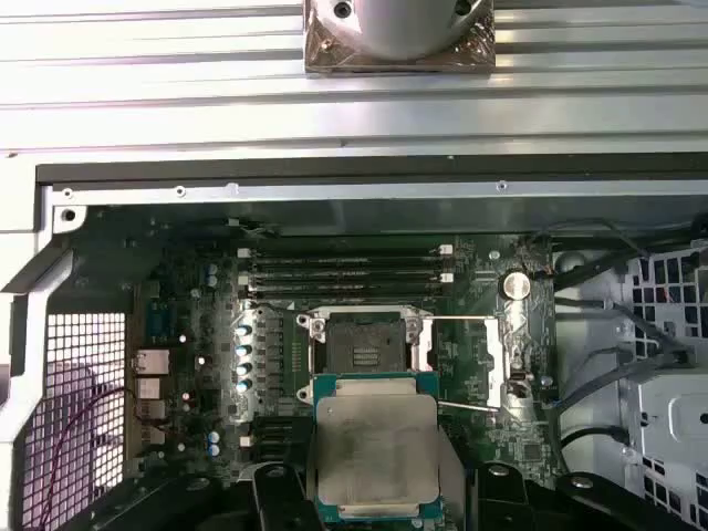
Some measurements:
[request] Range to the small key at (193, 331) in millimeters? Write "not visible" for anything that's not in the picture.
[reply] not visible
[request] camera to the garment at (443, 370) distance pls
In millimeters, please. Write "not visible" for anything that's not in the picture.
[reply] not visible
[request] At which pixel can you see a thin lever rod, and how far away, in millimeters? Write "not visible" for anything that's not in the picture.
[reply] (481, 408), 323 mm
